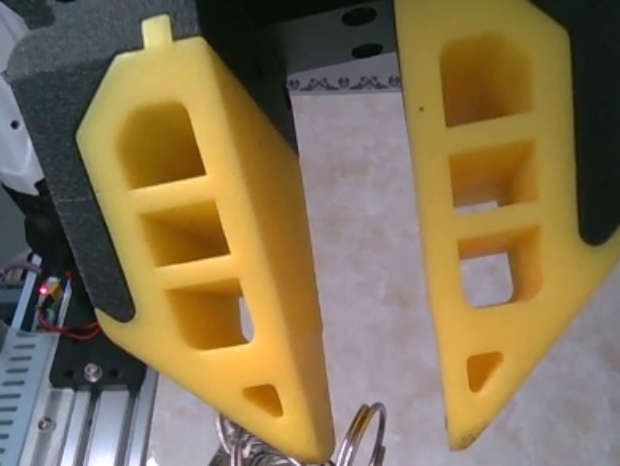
please estimate depth for point (x=365, y=31)
Use a full sentence.
Answer:
From the viewpoint of this photo, point (x=365, y=31) is 12.6 centimetres away.
please estimate depth for point (x=396, y=109)
Use a full sentence.
Answer:
From the viewpoint of this photo, point (x=396, y=109) is 67.3 centimetres away.
please estimate depth for point (x=506, y=355)
Use a full sentence.
Answer:
From the viewpoint of this photo, point (x=506, y=355) is 8.4 centimetres away.
please estimate depth for point (x=233, y=184)
Use a full sentence.
Answer:
From the viewpoint of this photo, point (x=233, y=184) is 8.3 centimetres away.
please estimate depth for point (x=477, y=399)
Use a full sentence.
Answer:
From the viewpoint of this photo, point (x=477, y=399) is 8.5 centimetres away.
please estimate depth for point (x=107, y=217)
Use a full sentence.
Answer:
From the viewpoint of this photo, point (x=107, y=217) is 8.6 centimetres away.
What's the depth of point (x=297, y=428) in this frame? Use a full sentence.
Answer:
Seen from the camera, point (x=297, y=428) lies at a depth of 9.0 centimetres.
